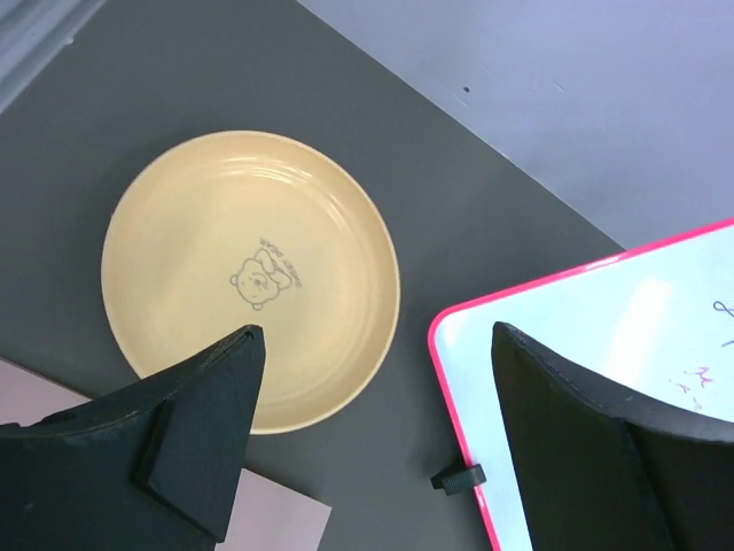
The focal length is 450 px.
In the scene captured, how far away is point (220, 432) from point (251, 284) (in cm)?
20.3

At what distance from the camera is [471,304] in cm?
34.0

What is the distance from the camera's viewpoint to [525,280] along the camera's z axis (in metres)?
0.47

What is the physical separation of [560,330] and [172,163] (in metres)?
0.29

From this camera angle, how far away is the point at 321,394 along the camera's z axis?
29.6 centimetres

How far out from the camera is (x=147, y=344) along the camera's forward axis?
0.820 ft

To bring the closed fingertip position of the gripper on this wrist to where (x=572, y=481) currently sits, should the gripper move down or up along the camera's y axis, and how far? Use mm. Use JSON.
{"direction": "down", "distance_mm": 20}

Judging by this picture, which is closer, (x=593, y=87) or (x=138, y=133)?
(x=138, y=133)

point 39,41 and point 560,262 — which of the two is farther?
point 560,262

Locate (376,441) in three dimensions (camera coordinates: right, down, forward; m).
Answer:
(0.003, 0.122, 0.329)

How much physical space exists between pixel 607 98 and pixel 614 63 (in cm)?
3.6

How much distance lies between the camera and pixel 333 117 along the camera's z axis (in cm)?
39.6

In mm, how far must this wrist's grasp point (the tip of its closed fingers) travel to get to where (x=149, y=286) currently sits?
175

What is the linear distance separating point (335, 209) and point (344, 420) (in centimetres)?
15.6

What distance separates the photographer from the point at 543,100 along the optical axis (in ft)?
1.43

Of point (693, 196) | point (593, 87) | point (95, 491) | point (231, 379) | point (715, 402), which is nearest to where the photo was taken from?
point (95, 491)

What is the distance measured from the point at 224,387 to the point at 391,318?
21.6 centimetres

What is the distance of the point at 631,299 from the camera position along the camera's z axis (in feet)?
1.09

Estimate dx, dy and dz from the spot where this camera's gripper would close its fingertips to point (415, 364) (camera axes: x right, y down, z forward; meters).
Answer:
(0.034, 0.053, 0.217)

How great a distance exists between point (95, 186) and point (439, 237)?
27.8 centimetres

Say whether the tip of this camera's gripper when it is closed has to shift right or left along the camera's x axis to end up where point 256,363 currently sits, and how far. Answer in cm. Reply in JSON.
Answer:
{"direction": "left", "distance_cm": 3.7}

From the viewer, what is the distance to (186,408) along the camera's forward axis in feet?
0.30

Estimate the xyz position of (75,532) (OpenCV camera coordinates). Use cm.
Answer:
(-4.2, 3.6, 6.3)

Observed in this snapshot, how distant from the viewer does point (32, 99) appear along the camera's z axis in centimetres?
27.9

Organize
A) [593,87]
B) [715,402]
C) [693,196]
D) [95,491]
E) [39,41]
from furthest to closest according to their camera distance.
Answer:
1. [693,196]
2. [593,87]
3. [715,402]
4. [39,41]
5. [95,491]

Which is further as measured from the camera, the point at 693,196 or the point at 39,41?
the point at 693,196

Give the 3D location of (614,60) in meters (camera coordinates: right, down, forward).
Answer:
(0.209, -0.187, 0.384)
